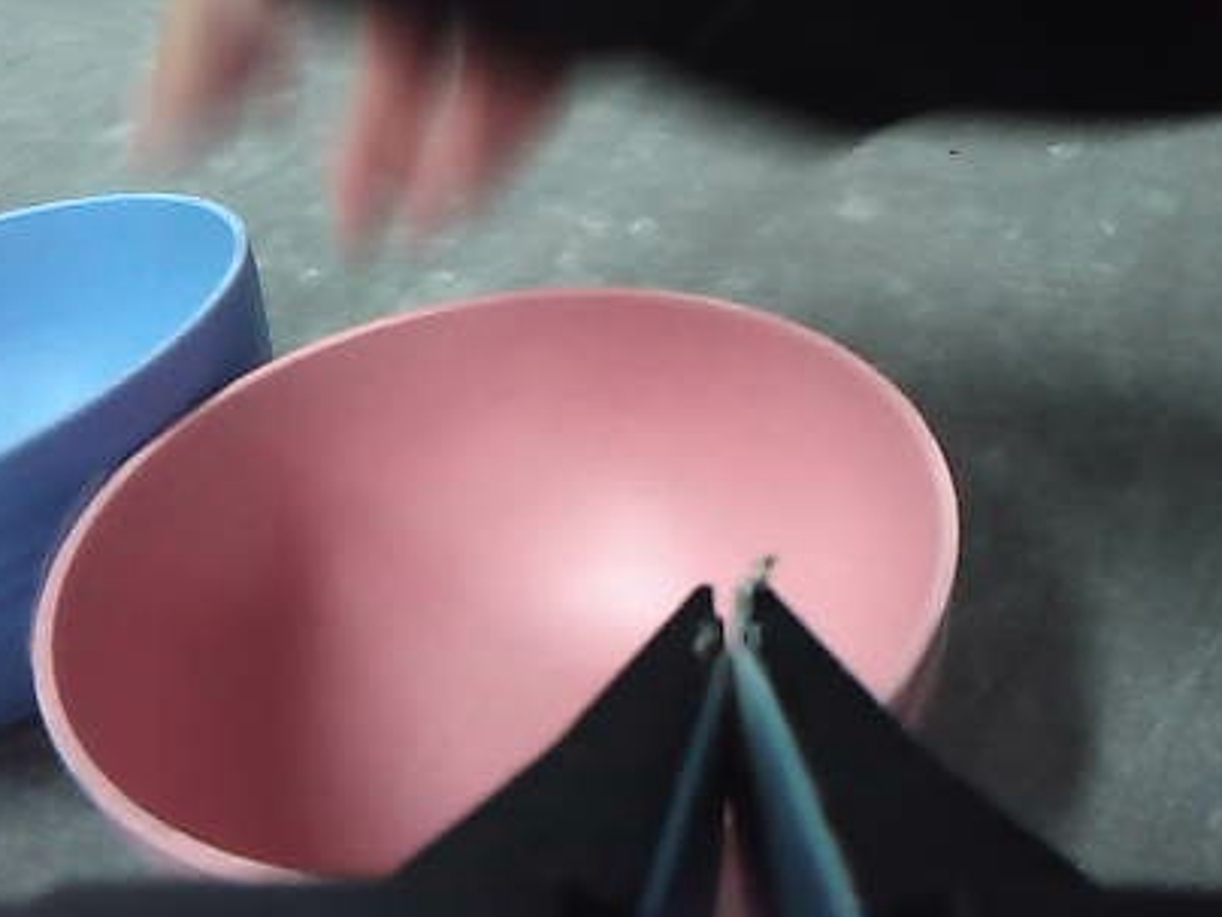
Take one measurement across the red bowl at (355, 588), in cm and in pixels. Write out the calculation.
Physical size ≈ 14.6 cm
Edges: (45, 710), (919, 415)
Size in pixels = √((919 − 45)² + (710 − 415)²) = 922 px
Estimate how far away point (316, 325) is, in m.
0.430
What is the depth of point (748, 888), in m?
0.116
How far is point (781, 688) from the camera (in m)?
0.106
